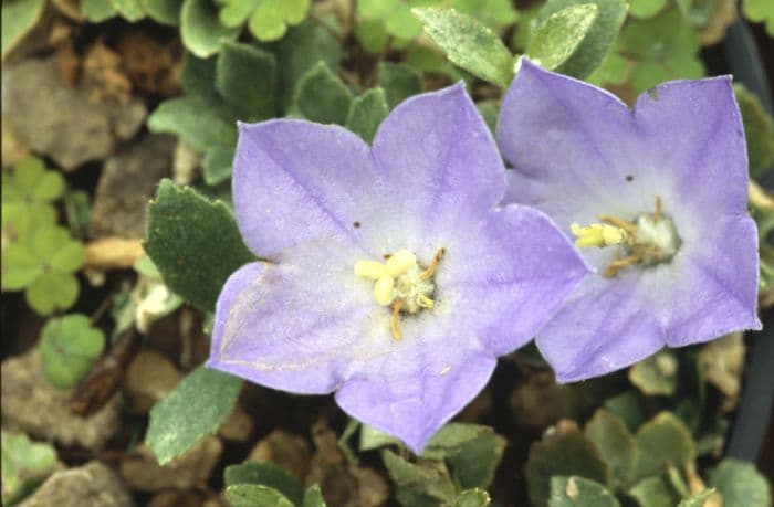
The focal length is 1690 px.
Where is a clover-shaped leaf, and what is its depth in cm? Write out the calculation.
Position in the image: (70, 349)
Edge pixels: (55, 386), (83, 315)
Size in pixels = sqrt((83 - 55)**2 + (386 - 315)**2) = 76 px
Physical size ~ 1.0 cm
Depth = focal length * physical size / size in pixels = 1690 * 1.0 / 76 = 22.2 cm
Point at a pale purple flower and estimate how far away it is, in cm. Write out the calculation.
Position in the image: (367, 224)
Edge pixels: (228, 281), (573, 251)
Size in pixels = sqrt((573 - 228)**2 + (281 - 251)**2) = 346 px
Physical size ~ 3.7 cm
Depth = focal length * physical size / size in pixels = 1690 * 3.7 / 346 = 18.1 cm
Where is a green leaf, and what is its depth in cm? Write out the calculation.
Position in the image: (194, 243)
Edge pixels: (164, 180), (213, 308)
Size in pixels = sqrt((213 - 164)**2 + (308 - 180)**2) = 137 px
Physical size ~ 1.6 cm
Depth = focal length * physical size / size in pixels = 1690 * 1.6 / 137 = 19.7 cm
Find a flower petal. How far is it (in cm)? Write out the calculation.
Position in the image: (299, 320)
Edge pixels: (212, 342), (383, 307)
Size in pixels = sqrt((383 - 212)**2 + (342 - 307)**2) = 175 px
Physical size ~ 1.9 cm
Depth = focal length * physical size / size in pixels = 1690 * 1.9 / 175 = 18.3 cm
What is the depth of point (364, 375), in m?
0.18
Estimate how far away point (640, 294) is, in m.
0.19
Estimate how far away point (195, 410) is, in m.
0.20
